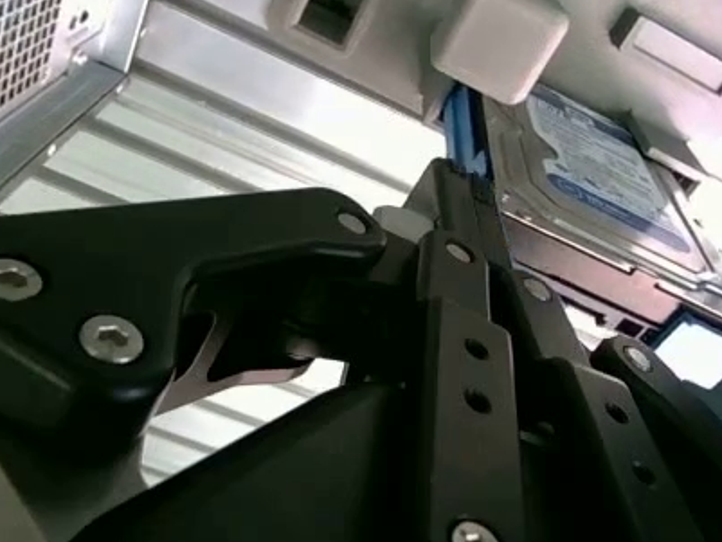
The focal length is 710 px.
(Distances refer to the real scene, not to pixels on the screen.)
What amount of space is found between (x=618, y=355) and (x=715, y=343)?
118 millimetres

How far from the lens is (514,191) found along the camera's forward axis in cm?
20.9

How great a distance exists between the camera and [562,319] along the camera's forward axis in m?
0.12

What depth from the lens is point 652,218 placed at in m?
0.24

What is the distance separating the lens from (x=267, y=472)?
7.2 centimetres

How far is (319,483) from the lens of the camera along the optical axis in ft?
0.24

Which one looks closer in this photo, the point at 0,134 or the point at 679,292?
the point at 679,292

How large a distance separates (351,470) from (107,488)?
2.5 cm

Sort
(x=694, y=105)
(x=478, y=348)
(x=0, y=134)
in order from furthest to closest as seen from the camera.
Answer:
(x=694, y=105)
(x=0, y=134)
(x=478, y=348)

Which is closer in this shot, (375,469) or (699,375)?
(375,469)

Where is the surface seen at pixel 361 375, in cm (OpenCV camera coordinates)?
(0.0, 1.6, 11.3)

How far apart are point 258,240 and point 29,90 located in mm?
216

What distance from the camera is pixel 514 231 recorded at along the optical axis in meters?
0.20

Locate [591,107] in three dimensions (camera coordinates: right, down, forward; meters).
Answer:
(0.109, -0.078, 0.330)

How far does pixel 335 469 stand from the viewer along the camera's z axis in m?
0.08

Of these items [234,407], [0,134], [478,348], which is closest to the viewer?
[478,348]

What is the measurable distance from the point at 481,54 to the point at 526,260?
0.06m

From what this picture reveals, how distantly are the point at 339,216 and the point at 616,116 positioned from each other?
25.7cm

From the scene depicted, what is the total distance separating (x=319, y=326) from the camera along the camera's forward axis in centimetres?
11.3

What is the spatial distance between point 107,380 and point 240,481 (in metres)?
0.02

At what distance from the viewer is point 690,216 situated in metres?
0.27

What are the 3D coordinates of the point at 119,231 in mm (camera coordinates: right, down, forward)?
(-30, -5, 91)

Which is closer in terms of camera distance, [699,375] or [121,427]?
[121,427]
